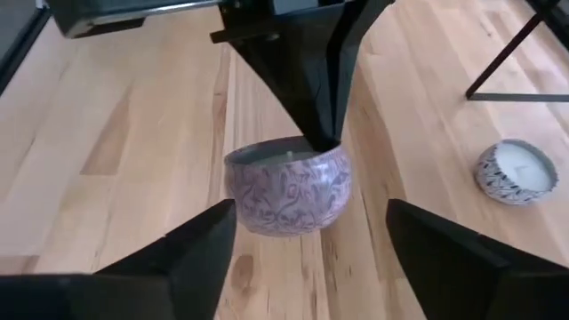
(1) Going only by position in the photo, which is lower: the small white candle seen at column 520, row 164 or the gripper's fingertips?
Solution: the gripper's fingertips
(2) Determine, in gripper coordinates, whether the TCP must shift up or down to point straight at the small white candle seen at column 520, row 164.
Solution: down
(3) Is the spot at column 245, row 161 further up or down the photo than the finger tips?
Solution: up
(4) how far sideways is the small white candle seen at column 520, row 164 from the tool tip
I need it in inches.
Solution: right 8.2 inches
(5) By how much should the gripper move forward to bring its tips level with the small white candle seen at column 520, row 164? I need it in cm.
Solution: around 15.9 centimeters
